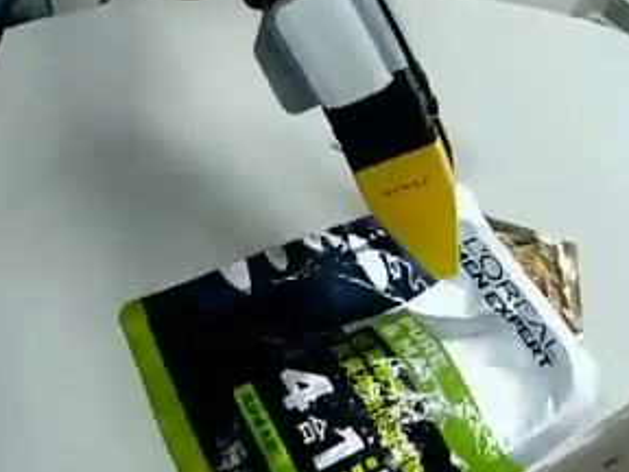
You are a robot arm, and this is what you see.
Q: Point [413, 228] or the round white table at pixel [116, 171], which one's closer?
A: point [413, 228]
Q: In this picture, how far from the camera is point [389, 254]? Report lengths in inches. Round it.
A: 7 in
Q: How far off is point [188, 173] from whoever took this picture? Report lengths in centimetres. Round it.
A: 21 cm
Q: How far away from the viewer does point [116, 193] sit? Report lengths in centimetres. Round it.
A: 19 cm
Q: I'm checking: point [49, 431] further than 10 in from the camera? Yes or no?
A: no
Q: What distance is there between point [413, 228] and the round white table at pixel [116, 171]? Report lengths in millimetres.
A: 139 mm
